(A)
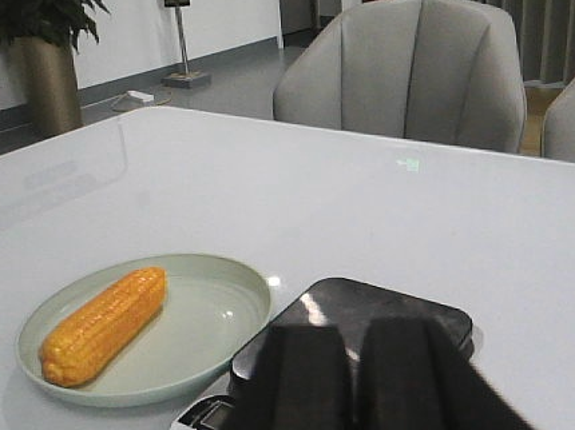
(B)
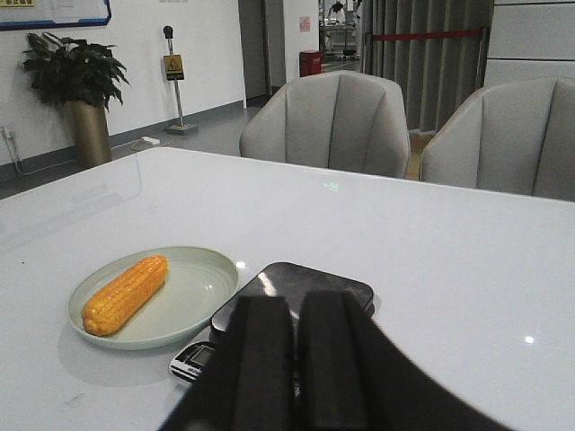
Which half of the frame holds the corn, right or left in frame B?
left
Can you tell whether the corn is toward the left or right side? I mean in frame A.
left
